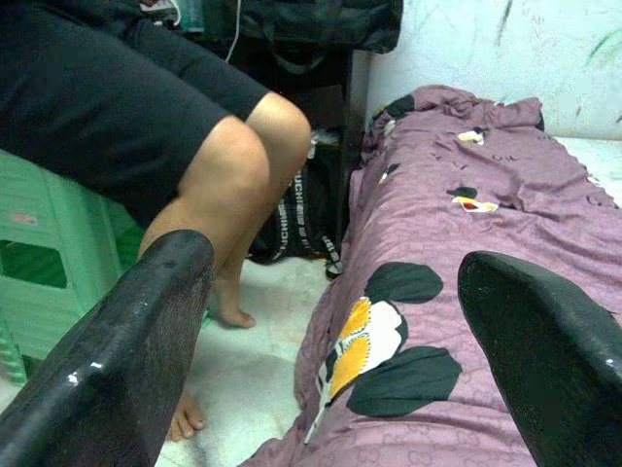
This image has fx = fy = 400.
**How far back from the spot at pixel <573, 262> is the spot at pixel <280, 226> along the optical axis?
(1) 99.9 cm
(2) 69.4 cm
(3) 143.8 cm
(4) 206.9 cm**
(2)

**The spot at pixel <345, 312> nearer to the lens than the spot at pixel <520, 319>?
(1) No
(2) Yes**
(1)

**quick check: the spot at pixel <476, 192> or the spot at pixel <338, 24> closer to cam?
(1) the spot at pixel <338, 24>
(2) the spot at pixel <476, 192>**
(2)

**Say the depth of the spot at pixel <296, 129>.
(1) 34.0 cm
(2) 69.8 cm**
(2)

